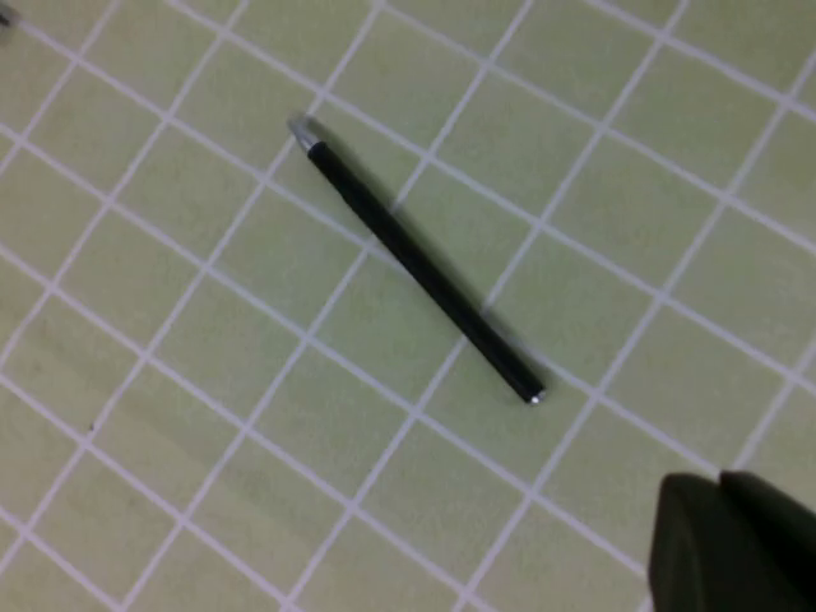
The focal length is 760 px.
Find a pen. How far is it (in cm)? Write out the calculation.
Location: (358, 196)
Opposite edges: (290, 119), (539, 400)
Apparent size = sqrt((539 - 290)^2 + (400 - 119)^2) = 375 px
Real size: about 13.6 cm
Distance from the camera = focal length * real size / apparent size = 760 * 13.6 / 375 = 27.6 cm
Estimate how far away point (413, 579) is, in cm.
26.0
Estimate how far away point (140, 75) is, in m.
0.291
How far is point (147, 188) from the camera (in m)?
0.285
